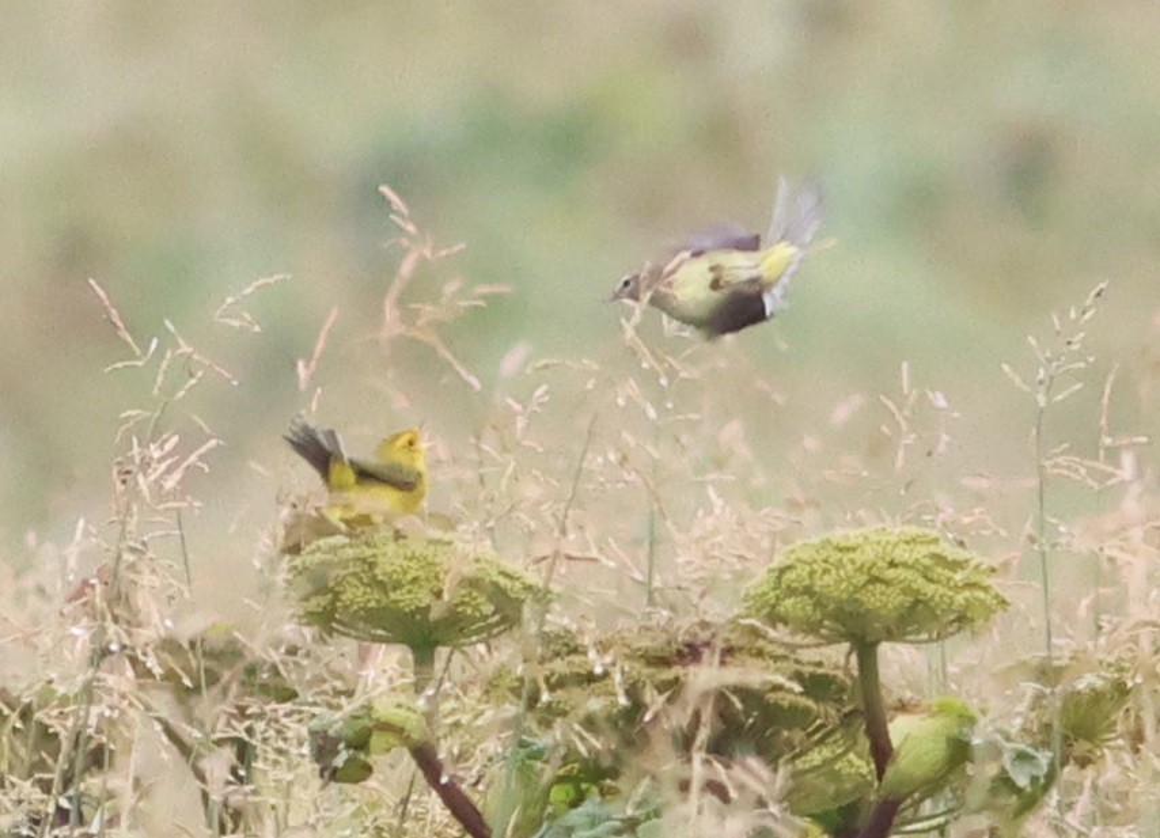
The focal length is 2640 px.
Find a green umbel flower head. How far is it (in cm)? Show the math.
Pixel: (876, 587)
Endpoints: (746, 595), (993, 587)
Size in pixels = √((993 - 746)² + (595 - 587)²) = 247 px
Real size ≈ 14.0 cm
Distance = focal length · real size / size in pixels = 2640 · 14.0 / 247 = 149.6 cm
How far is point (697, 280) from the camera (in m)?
1.909
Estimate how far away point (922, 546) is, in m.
1.509
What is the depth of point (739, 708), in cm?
150.2
